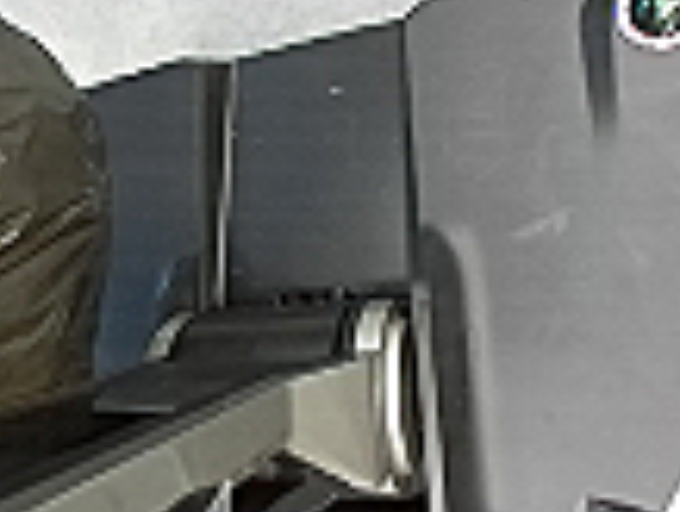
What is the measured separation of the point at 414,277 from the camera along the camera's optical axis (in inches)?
17.01

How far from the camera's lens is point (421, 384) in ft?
1.28

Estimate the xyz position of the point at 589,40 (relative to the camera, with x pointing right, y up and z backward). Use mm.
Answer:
(180, 156, -410)

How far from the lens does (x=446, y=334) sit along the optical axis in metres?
0.41

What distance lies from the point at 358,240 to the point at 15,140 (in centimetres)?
27.2

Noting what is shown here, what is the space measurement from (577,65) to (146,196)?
380mm

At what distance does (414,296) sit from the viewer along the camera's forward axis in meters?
0.39

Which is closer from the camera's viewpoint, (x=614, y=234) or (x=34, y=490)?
(x=34, y=490)

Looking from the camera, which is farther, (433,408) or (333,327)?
(433,408)

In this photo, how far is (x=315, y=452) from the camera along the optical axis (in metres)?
0.28

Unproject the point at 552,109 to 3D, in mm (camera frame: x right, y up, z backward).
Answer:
(155, 107, -415)

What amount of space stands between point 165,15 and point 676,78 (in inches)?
23.88

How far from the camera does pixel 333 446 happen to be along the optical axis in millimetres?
292

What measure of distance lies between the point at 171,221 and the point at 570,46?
35.8 cm

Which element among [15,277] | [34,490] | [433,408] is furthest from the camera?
[433,408]

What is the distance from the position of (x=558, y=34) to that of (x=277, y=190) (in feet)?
0.85

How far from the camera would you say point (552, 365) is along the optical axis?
39.6 cm

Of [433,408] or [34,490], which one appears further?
[433,408]

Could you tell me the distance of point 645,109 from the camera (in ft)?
1.30

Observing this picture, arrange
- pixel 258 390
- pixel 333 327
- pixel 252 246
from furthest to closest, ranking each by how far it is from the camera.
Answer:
pixel 252 246
pixel 333 327
pixel 258 390

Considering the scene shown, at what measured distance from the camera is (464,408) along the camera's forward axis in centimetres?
40.2

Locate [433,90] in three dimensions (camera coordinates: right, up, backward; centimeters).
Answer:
(7.3, 13.0, -44.5)

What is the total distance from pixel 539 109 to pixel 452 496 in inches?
11.27
